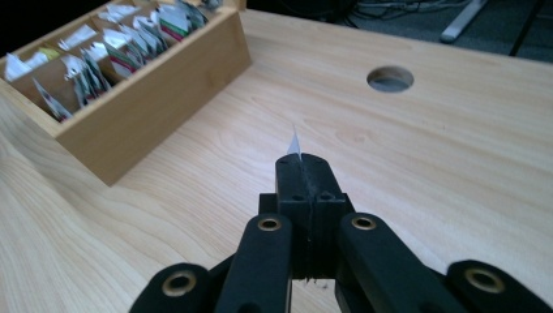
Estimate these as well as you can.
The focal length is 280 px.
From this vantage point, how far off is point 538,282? Point 538,282 sits about 18 cm away.
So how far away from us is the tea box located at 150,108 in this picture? Somewhere near 29 cm.
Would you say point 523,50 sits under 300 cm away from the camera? Yep
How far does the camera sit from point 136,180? It's roughly 29 cm from the lens.
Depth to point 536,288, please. I'd estimate 17 cm.
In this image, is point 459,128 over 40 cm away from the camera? Nope
